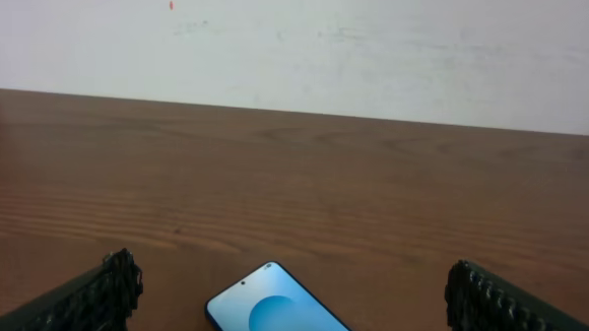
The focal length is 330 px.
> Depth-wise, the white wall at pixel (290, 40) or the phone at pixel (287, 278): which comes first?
The phone is in front.
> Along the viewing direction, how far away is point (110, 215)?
Looks like 14 inches.
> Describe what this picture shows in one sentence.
A phone with a light blue screen lies on a brown wooden surface in front of a white wall, with black gripper fingers at both lower edges.
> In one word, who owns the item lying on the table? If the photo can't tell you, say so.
Unknown
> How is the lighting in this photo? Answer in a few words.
Somewhat dim but clear
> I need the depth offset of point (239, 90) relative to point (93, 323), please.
The gap is 20 inches.
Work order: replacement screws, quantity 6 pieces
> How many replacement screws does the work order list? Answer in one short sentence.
The work order lists 6 replacement screws.
